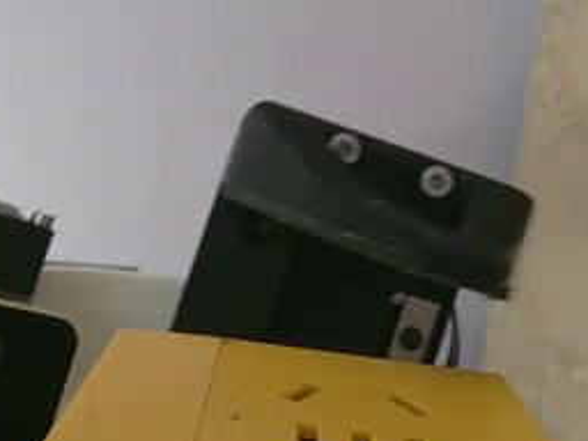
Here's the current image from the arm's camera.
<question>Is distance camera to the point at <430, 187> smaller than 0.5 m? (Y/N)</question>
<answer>Y.</answer>
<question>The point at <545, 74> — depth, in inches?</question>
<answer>The depth is 29.4 in.</answer>
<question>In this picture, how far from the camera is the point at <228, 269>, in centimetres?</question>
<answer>19.7 cm.</answer>
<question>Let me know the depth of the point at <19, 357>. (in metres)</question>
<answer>Around 0.196 m.</answer>
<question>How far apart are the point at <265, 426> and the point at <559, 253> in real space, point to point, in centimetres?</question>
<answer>Straight line: 62.1 cm.</answer>
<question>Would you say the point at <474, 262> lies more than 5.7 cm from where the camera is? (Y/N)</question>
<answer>Y.</answer>
